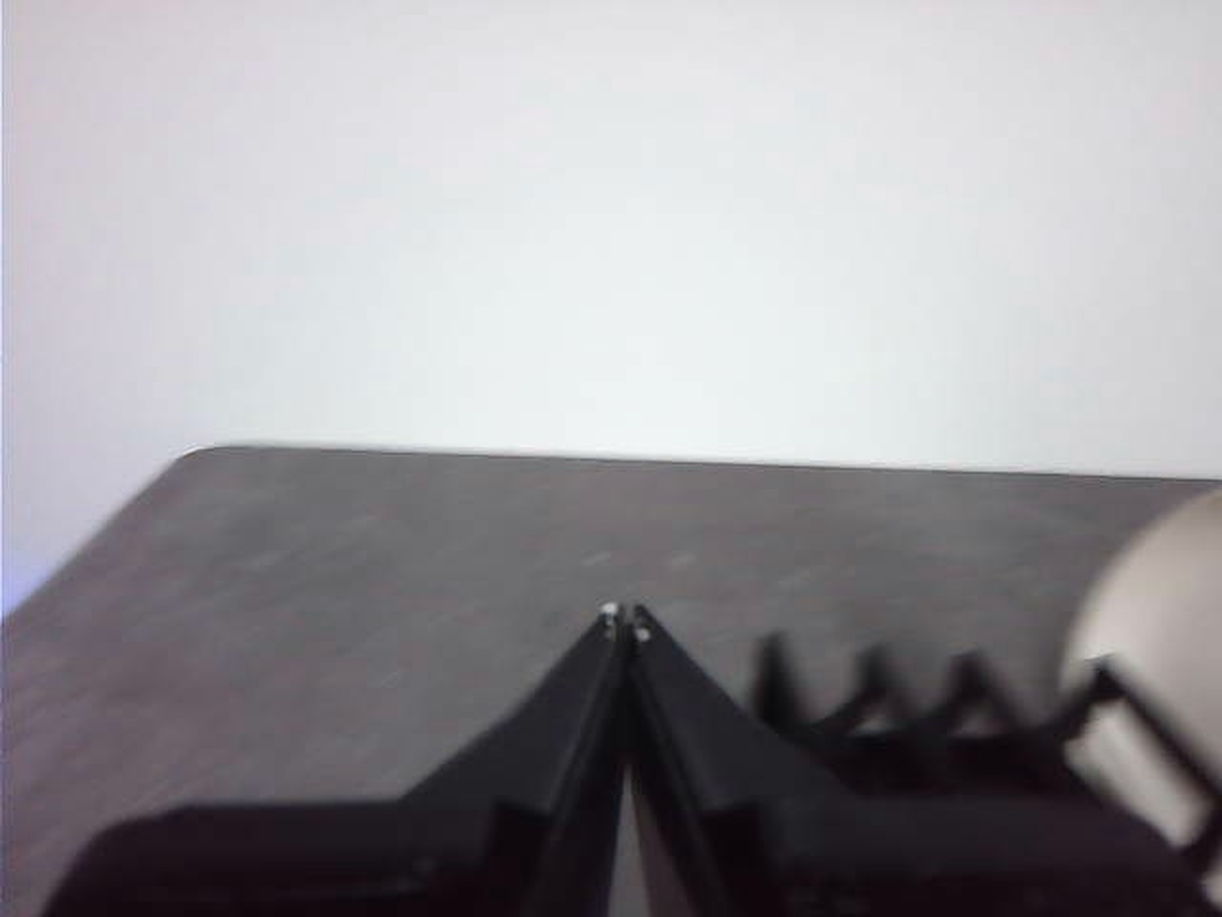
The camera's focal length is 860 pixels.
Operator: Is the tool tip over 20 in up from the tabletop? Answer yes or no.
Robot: no
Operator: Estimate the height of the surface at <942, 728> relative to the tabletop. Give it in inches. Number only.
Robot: 1.0
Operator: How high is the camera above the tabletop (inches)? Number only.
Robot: 12.9
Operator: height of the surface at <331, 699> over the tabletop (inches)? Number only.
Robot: 0.0
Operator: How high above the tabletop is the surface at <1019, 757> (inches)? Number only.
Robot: 0.7
